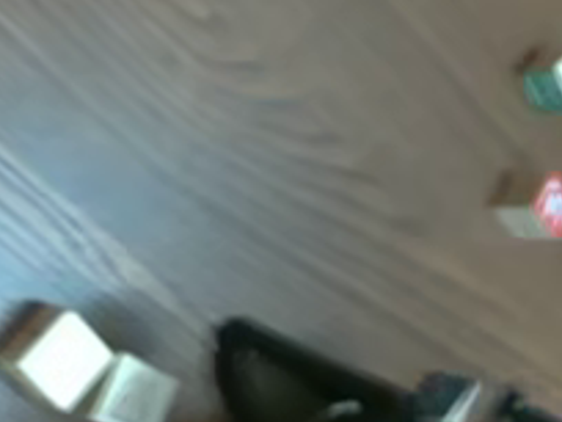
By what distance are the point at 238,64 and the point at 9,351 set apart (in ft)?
0.589

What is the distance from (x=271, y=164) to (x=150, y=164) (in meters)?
0.071

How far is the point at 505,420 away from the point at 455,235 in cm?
17.3

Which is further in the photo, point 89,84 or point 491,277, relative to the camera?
point 491,277

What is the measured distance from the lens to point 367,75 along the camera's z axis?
1.652 feet

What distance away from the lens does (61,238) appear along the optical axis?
39.4cm

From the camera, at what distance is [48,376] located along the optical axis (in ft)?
1.167

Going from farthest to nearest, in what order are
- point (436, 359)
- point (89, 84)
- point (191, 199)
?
point (436, 359)
point (191, 199)
point (89, 84)

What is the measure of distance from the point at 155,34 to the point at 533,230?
0.274 meters

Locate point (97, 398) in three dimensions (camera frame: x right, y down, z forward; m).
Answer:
(-0.080, 0.080, 0.391)

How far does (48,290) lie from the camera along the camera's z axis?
0.390 meters

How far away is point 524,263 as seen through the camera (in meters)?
0.583

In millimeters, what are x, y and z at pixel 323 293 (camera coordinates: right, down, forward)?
(21, 43, 483)

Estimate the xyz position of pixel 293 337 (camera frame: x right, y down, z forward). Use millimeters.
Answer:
(5, 64, 472)

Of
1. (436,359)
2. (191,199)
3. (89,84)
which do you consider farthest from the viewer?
(436,359)

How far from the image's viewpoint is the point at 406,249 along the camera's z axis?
520mm

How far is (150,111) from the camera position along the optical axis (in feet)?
1.378

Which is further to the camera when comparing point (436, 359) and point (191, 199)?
point (436, 359)

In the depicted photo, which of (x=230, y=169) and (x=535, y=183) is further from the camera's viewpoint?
(x=535, y=183)

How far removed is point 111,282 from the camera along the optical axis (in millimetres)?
408

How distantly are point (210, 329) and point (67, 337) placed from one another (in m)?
0.095

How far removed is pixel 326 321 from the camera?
484mm

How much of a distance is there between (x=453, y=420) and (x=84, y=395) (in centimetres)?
20.8
